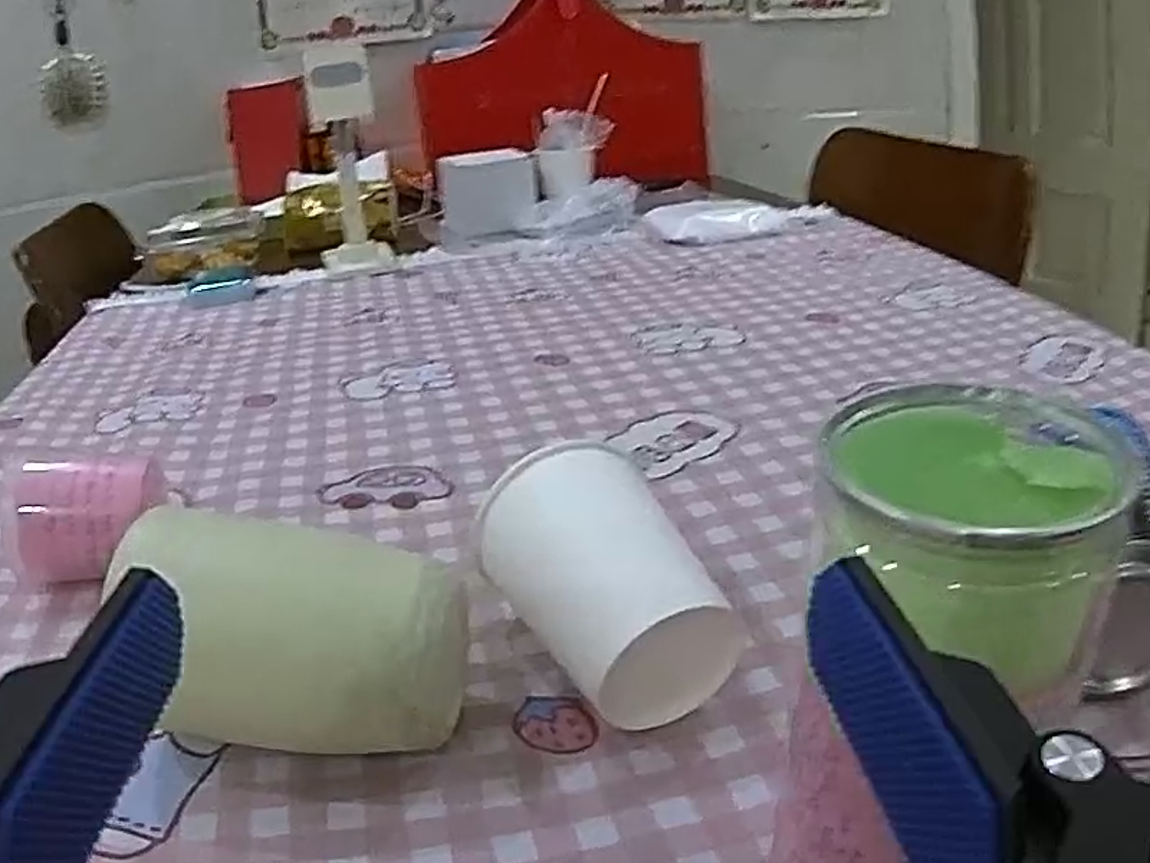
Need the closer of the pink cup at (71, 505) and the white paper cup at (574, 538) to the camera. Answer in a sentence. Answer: For the pink cup at (71, 505) versus the white paper cup at (574, 538), closer to the camera is the white paper cup.
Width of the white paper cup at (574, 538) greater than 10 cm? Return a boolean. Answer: false
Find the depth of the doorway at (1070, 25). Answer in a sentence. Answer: The depth of the doorway at (1070, 25) is 190.0 cm.
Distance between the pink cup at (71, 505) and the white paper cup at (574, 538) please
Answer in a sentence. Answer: Measured in 3D, the distance from the pink cup at (71, 505) to the white paper cup at (574, 538) is 22.5 cm.
